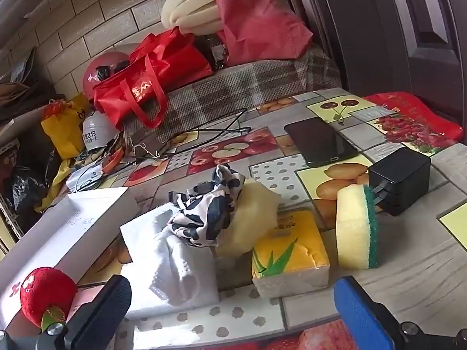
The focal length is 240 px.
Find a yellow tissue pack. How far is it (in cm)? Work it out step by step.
Location: (291, 262)
Edge pixels: (252, 260), (324, 246)
Size in the image = sqrt((324 - 252)^2 + (260 - 246)^2) = 73 px
True size: about 5.1 cm
Distance = focal length * true size / size in the image = 240 * 5.1 / 73 = 16.8 cm
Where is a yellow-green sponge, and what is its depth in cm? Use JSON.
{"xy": [356, 226], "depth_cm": 14.4}
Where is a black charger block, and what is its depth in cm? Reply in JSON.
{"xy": [400, 178], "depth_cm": 17.0}
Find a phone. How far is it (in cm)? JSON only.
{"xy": [317, 141], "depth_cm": 33.9}
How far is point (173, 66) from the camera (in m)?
0.629
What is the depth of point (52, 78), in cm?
87.2
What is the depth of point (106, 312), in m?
0.082
